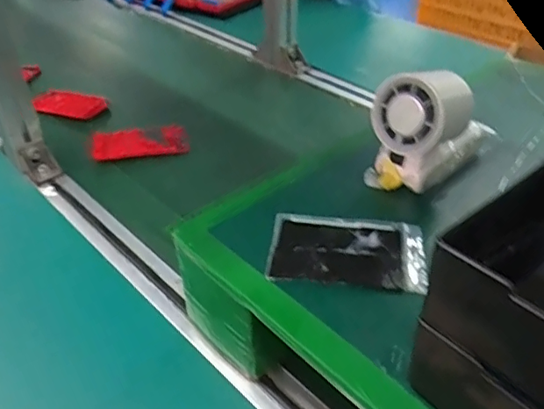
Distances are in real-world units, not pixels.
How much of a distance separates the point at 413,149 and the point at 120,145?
16.15 inches

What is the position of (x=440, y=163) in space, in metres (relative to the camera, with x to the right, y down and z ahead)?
(0.139, -0.034, 0.446)

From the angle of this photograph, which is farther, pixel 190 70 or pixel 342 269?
pixel 190 70

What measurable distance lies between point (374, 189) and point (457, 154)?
7.6 centimetres

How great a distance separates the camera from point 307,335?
0.325m

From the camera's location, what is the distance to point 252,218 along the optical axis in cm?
43.2

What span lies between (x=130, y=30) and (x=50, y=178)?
1.893 feet

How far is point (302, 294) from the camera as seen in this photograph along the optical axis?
36.0cm

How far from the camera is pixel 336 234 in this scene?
40.9cm

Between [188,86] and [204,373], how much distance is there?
561 millimetres

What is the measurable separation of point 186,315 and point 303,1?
2.915 ft

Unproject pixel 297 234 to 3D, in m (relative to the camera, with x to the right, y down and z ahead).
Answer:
(0.019, 0.023, 0.409)

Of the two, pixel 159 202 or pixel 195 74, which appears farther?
pixel 195 74

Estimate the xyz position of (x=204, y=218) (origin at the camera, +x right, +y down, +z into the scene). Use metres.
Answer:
(-0.054, 0.011, 0.425)

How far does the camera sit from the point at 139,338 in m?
0.864

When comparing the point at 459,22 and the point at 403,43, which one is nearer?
the point at 403,43

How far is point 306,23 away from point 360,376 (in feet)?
3.463

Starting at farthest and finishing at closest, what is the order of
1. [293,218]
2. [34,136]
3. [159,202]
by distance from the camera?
[159,202]
[34,136]
[293,218]

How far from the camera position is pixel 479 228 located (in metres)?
0.267

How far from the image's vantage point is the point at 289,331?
331mm

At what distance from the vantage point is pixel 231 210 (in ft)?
1.417

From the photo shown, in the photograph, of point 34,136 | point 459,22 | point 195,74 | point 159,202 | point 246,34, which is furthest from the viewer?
point 459,22

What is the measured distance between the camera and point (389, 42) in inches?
45.94
